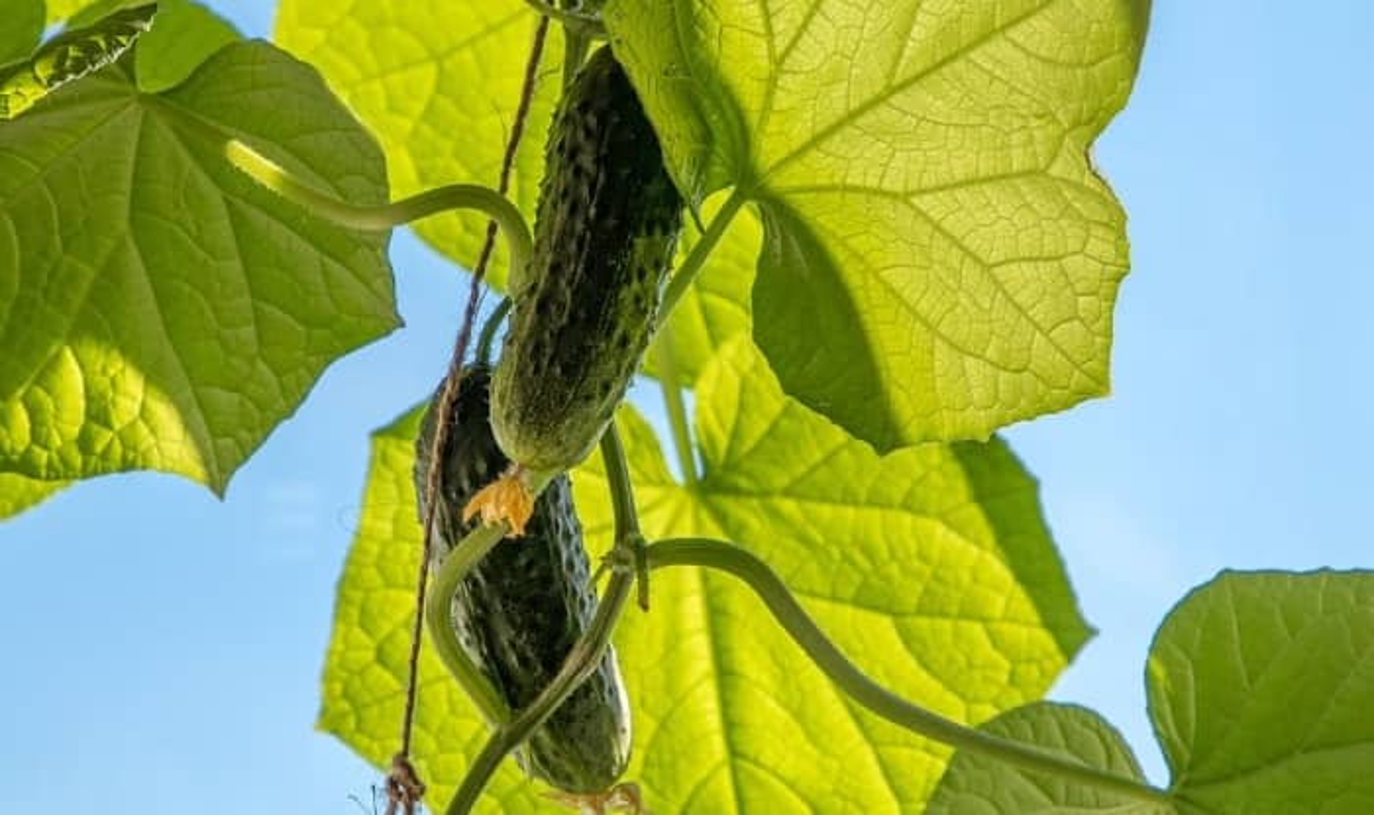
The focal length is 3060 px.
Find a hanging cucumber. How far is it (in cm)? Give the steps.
Location: (583, 283)
Opposite edges: (517, 531), (623, 71)
Size in pixels = √((623 − 517)² + (531 − 71)²) = 472 px
Actual size ≈ 10.8 cm
Distance from the camera = focal length × actual size / size in pixels = 3060 × 10.8 / 472 = 70.0 cm
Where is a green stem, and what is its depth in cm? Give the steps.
Location: (389, 211)
Opposite edges: (224, 156), (530, 238)
Size in pixels = √((530 − 224)² + (238 − 156)²) = 317 px
Actual size ≈ 7.6 cm
Distance from the camera = focal length × actual size / size in pixels = 3060 × 7.6 / 317 = 73.4 cm
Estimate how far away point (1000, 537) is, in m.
0.930
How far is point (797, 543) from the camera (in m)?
0.946
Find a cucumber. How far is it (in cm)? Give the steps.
Location: (528, 605)
Opposite edges: (462, 378), (595, 790)
Size in pixels = √((595 − 462)² + (790 − 378)²) = 433 px
Actual size ≈ 10.6 cm
Distance from the camera = focal length × actual size / size in pixels = 3060 × 10.6 / 433 = 74.9 cm
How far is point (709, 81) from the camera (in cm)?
71.1
